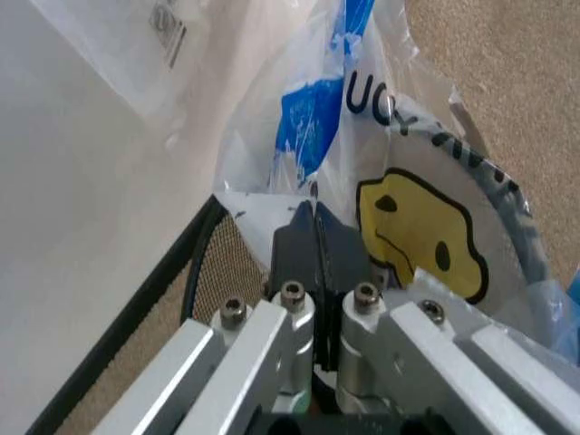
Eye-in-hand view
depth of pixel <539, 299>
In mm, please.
161 mm.
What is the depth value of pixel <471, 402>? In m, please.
Maybe 0.057 m.
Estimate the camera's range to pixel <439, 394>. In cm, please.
6.4 cm or so.
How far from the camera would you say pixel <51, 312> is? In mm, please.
Looks like 389 mm.
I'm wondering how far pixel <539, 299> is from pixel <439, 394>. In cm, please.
That's roughly 14.4 cm.
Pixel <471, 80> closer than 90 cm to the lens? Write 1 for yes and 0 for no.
1
